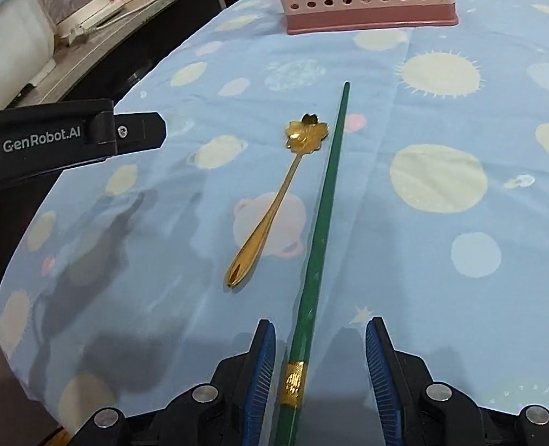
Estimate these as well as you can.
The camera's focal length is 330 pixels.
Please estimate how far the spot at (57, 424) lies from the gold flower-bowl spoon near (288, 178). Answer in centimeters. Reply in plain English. The direct distance between the spot at (57, 424) and the gold flower-bowl spoon near (288, 178) works out to 21.7 cm.
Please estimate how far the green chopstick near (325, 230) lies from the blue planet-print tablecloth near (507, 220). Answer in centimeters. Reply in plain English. The direct distance between the green chopstick near (325, 230) and the blue planet-print tablecloth near (507, 220) works out to 9.4 cm.
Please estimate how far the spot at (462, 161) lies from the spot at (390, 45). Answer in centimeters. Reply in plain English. The direct distance between the spot at (462, 161) and the spot at (390, 45) works out to 15.8 cm.
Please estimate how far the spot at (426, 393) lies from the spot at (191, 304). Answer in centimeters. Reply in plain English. The direct distance between the spot at (426, 393) and the spot at (191, 304) works out to 12.9 cm.
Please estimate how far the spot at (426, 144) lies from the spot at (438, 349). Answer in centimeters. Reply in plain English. The direct distance between the spot at (426, 144) and the spot at (438, 349) works out to 12.1 cm.
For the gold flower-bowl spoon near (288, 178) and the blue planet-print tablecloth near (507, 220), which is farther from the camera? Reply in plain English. Of the gold flower-bowl spoon near (288, 178) and the blue planet-print tablecloth near (507, 220), the more distant from the viewpoint is the gold flower-bowl spoon.
